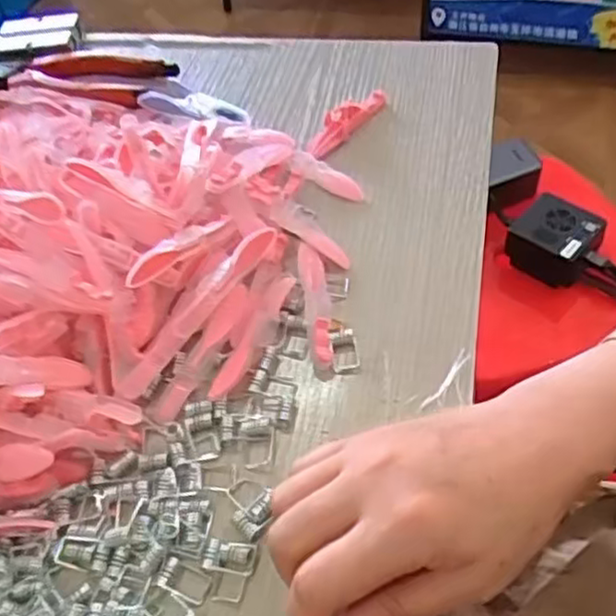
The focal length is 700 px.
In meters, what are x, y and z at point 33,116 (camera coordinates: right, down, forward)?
(-0.185, -0.129, 0.491)

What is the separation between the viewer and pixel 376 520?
9.65 inches

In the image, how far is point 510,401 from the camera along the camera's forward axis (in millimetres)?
291

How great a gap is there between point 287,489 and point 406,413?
0.284 ft

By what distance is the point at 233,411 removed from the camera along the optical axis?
346mm

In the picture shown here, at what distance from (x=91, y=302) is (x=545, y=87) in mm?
1513

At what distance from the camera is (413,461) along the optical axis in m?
0.257

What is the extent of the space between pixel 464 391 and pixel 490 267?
448 millimetres

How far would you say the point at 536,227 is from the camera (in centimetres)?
71.8

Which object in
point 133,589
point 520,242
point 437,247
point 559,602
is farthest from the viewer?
point 520,242

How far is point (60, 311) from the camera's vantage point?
345 mm

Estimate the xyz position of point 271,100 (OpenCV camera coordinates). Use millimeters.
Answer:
(-25, -146, 503)

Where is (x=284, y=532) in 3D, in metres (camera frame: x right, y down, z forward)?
(-0.008, 0.084, 0.260)

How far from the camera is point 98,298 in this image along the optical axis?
34.2cm

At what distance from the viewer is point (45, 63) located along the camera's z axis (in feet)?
1.788

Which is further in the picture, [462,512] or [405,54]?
[405,54]

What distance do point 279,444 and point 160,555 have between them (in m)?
0.072

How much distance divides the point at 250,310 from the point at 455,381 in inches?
4.36

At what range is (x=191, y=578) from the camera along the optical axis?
0.299m

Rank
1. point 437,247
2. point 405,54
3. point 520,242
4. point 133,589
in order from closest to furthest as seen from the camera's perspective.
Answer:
point 133,589
point 437,247
point 405,54
point 520,242

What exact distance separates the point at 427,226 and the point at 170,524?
8.63 inches

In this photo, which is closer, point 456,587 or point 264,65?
point 456,587

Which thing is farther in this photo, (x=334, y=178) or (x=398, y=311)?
(x=334, y=178)
